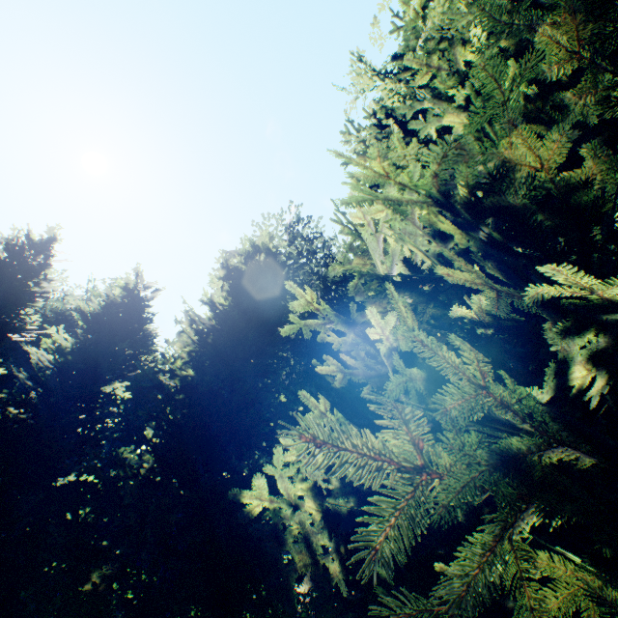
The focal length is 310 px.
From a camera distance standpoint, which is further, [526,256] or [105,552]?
[105,552]

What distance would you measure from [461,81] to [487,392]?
276 inches

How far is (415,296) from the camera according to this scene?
4.53 meters

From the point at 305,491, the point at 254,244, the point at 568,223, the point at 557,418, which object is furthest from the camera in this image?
the point at 254,244

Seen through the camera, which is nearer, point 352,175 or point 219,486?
point 352,175

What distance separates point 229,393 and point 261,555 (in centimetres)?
475

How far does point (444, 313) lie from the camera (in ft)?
16.8

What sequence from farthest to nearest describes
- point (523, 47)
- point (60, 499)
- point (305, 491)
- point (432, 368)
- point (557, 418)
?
point (60, 499), point (523, 47), point (305, 491), point (432, 368), point (557, 418)

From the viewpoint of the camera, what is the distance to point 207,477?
26.8ft

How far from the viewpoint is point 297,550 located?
4555mm

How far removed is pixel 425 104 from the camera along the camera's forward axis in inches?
317

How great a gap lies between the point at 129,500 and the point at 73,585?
346 cm

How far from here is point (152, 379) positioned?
1045 cm

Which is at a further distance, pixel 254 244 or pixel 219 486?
pixel 254 244

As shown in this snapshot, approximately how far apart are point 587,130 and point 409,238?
10.1ft

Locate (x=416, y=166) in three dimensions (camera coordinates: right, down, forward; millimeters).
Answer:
(1441, -1907, 4137)

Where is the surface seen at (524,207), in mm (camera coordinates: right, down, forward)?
(2315, -1093, 3314)

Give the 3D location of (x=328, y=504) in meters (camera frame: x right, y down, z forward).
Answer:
(0.33, 3.22, 5.09)

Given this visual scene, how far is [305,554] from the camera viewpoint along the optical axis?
4.56 m

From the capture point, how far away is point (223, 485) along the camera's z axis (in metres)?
8.17

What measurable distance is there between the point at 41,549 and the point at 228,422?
5.80 metres

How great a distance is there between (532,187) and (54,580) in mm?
15556

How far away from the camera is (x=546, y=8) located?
495cm
